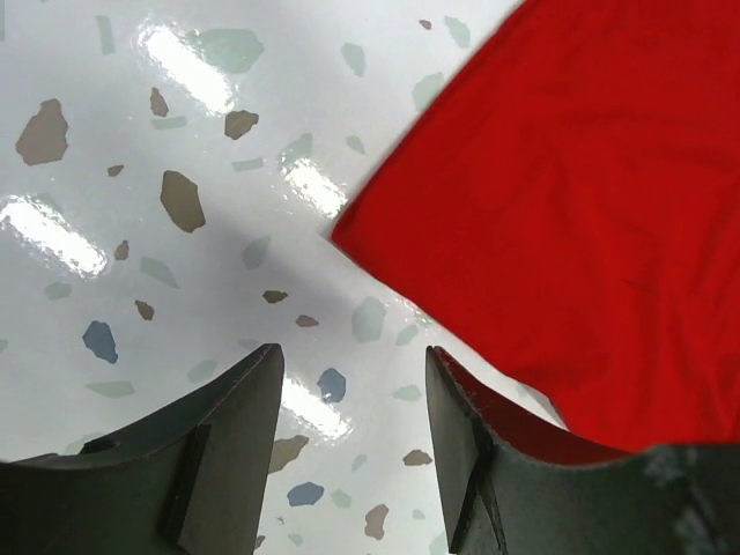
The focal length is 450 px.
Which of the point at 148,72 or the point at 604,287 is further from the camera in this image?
the point at 604,287

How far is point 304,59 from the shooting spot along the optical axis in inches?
6.16

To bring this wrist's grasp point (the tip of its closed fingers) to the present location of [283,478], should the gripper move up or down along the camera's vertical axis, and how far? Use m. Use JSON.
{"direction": "down", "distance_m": 0.059}

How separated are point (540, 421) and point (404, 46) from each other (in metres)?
0.14

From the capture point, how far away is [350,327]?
18.5 centimetres

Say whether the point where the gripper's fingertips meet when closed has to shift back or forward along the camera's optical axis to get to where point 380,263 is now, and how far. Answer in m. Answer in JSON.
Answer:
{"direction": "forward", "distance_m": 0.034}

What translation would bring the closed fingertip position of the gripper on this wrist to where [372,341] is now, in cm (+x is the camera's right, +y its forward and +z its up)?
(0.6, 4.1, -0.1)

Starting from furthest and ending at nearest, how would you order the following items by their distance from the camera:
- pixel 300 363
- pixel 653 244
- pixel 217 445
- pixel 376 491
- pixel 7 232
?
1. pixel 653 244
2. pixel 376 491
3. pixel 300 363
4. pixel 7 232
5. pixel 217 445

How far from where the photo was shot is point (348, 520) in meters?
0.21

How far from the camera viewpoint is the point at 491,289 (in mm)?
202

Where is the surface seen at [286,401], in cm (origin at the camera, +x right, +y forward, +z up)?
(-3.7, 18.2, -4.9)

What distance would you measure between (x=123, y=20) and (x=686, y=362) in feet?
1.02

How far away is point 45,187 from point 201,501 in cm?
11.7

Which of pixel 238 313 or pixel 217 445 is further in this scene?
pixel 238 313

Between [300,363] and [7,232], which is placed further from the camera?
[300,363]

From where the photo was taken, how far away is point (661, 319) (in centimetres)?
24.3

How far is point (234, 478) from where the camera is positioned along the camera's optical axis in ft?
0.32

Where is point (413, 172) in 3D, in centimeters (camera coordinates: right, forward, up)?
(1.4, 17.8, 4.3)

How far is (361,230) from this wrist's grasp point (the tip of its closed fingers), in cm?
5.2

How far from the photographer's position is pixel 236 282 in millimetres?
165

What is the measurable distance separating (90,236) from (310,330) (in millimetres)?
82

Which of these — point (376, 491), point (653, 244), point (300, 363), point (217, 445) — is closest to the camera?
point (217, 445)

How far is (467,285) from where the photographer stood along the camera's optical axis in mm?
197

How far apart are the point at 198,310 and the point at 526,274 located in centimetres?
14.1

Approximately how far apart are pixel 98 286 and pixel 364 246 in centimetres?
9.4

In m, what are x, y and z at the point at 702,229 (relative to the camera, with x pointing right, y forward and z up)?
(0.175, 0.240, 0.028)

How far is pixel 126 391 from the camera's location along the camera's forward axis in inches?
6.32
